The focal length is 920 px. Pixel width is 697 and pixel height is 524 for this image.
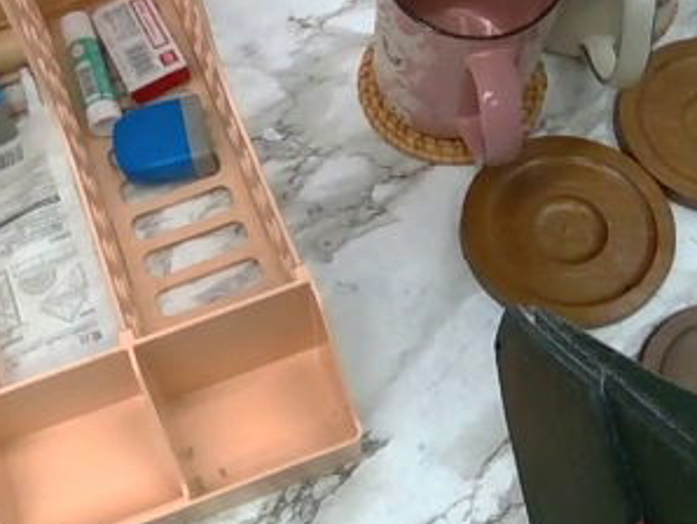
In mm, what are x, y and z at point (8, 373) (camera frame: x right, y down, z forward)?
(-174, 57, 458)

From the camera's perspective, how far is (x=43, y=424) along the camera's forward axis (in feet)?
1.394

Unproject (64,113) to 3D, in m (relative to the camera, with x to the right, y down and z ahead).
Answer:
(-0.142, -0.074, 0.444)

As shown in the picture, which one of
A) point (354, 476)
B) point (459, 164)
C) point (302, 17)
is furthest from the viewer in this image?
point (302, 17)

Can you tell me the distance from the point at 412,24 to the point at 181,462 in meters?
0.226

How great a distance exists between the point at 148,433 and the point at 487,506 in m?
0.164

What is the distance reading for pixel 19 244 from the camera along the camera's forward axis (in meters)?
0.480

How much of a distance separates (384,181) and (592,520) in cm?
40.8

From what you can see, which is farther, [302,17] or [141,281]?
[302,17]

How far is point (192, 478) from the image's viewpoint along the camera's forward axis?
1.448 feet

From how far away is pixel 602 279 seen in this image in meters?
0.480

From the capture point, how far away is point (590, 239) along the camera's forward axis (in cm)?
49.1

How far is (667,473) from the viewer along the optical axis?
9.1 cm

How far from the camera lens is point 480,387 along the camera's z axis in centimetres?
46.7

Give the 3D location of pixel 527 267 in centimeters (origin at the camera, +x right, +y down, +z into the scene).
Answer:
(9.1, 0.3, 48.3)

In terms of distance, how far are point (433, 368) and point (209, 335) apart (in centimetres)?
12.5

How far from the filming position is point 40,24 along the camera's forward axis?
0.502 meters

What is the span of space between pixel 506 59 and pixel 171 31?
8.97 inches

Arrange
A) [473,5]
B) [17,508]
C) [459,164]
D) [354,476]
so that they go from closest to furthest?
[17,508] < [354,476] < [473,5] < [459,164]

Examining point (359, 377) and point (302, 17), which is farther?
point (302, 17)

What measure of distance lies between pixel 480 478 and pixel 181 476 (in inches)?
5.66

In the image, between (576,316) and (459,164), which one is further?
(459,164)

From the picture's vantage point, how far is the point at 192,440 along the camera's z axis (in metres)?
0.453
